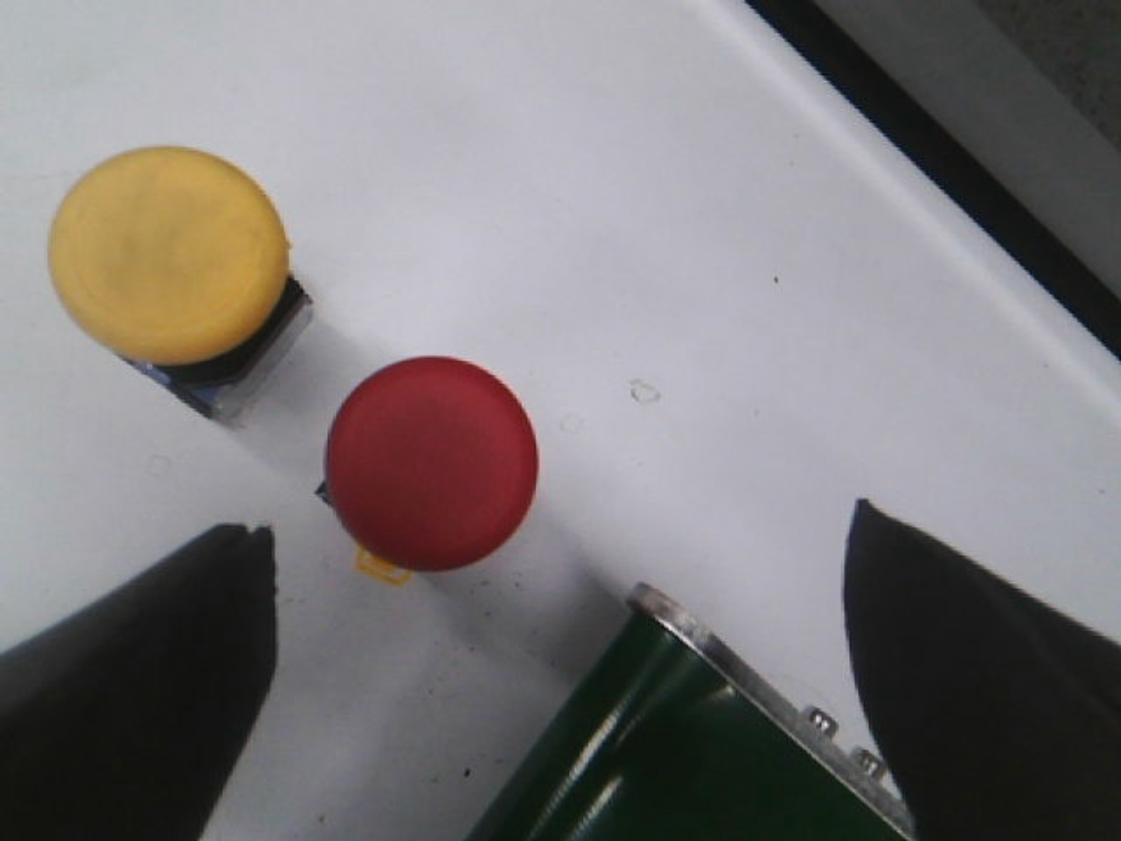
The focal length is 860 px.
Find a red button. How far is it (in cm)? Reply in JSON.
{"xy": [430, 442], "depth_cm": 15.5}
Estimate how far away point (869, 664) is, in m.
0.099
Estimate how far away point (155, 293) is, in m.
0.147
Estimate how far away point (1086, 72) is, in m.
0.216
